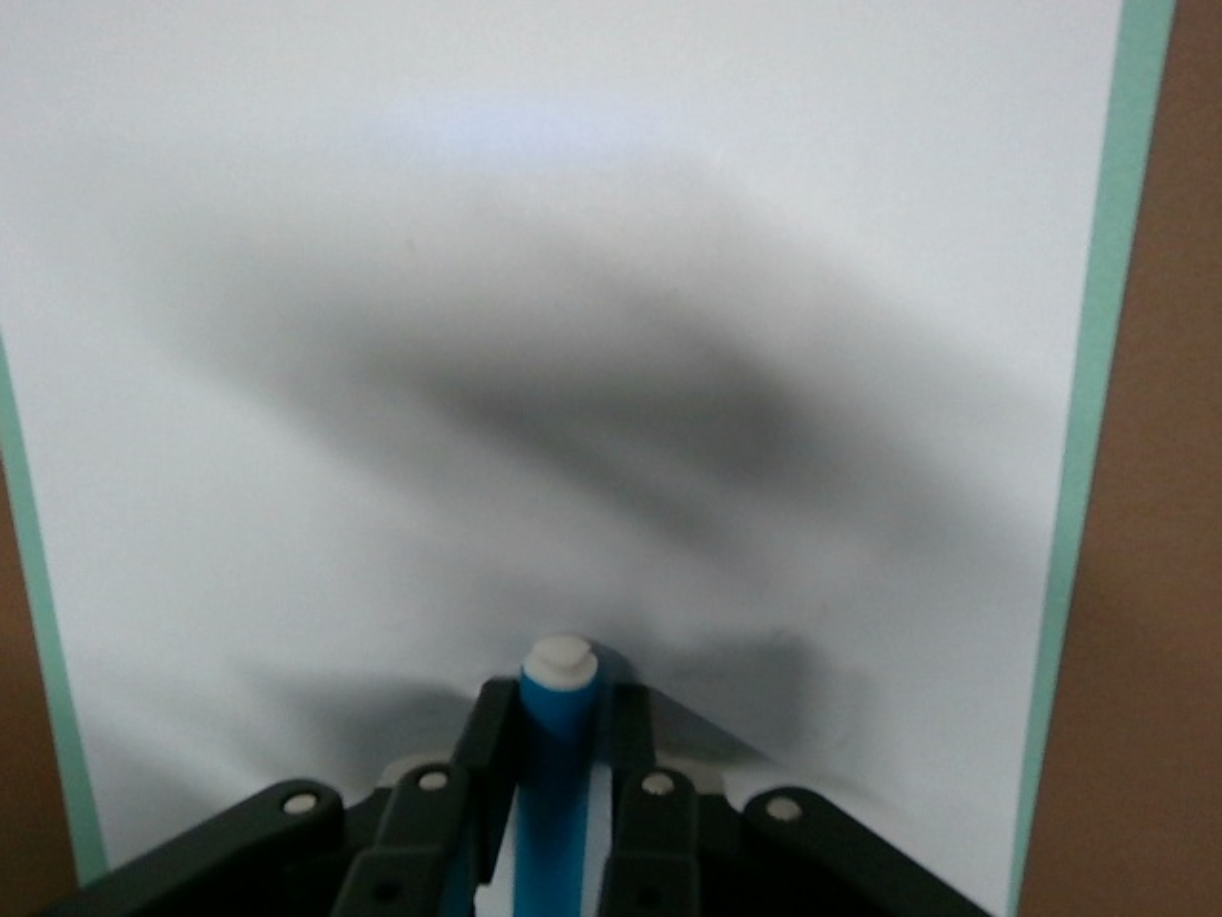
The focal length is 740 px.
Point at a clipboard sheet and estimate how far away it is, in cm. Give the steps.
Pixel: (571, 287)
Edges: (29, 456), (1060, 456)
Size in pixels = 1060 - 29 = 1031 px
True size ≈ 21.0 cm
Depth = focal length * true size / size in pixels = 740 * 21.0 / 1031 = 15.1 cm
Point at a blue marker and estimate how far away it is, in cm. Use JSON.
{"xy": [556, 765], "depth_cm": 14.6}
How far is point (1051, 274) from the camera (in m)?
0.135
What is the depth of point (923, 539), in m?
0.147
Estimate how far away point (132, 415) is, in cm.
15.1
